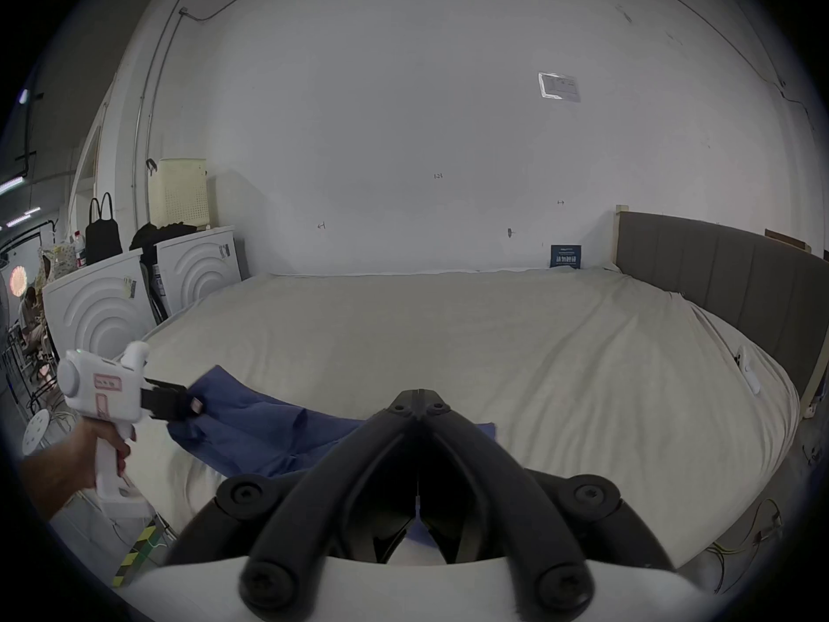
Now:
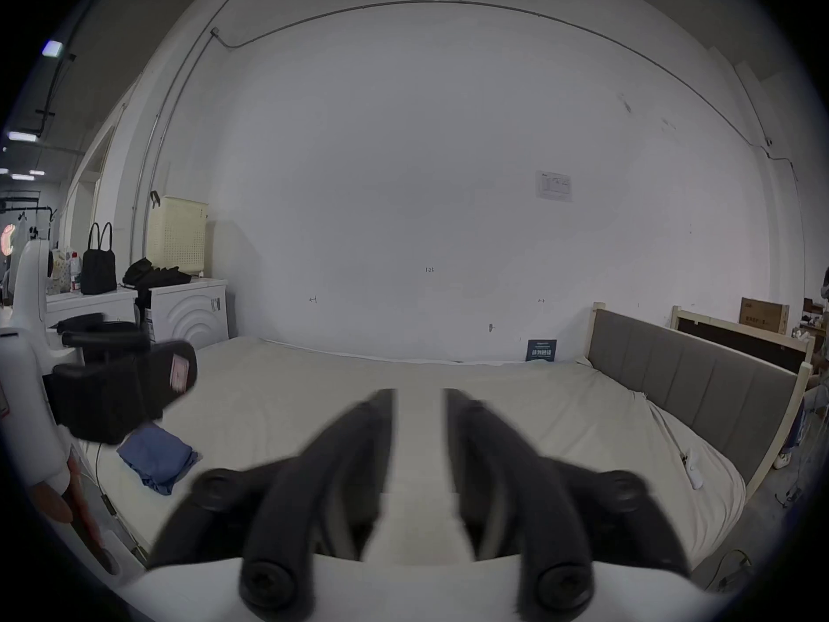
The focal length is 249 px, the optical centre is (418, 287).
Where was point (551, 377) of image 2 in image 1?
[579, 279]
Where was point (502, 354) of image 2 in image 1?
[524, 260]
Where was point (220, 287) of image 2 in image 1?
[227, 232]
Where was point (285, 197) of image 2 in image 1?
[281, 132]
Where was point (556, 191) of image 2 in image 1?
[562, 92]
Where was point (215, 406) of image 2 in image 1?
[220, 333]
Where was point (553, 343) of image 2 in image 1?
[577, 249]
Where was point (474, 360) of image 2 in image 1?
[495, 270]
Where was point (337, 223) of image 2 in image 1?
[336, 145]
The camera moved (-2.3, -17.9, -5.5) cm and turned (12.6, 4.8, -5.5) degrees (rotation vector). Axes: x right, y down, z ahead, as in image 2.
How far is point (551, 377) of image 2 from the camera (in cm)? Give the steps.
Match in image 1: (579, 279)
Lens distortion: too large to triangulate
Depth by eye ≈ 99.3 cm
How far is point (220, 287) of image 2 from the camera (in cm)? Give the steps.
Match in image 1: (227, 232)
Lens distortion: too large to triangulate
Depth by eye ≈ 120.6 cm
